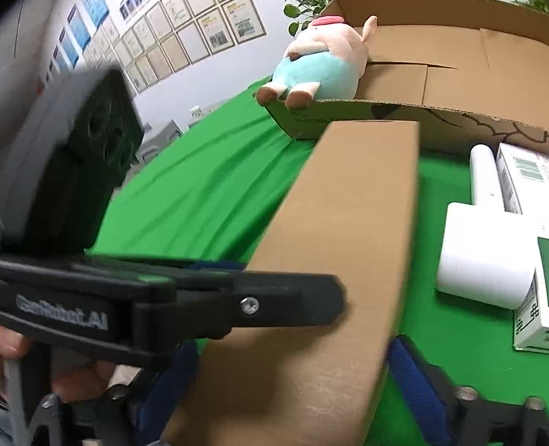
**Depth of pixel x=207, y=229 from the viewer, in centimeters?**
about 27.7 cm

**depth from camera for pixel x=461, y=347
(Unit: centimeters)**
about 11.9 cm

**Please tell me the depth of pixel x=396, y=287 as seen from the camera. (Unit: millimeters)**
about 102 mm

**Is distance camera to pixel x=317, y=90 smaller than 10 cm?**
no

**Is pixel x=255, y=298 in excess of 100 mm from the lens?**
no

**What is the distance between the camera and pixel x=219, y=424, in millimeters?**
about 77 mm

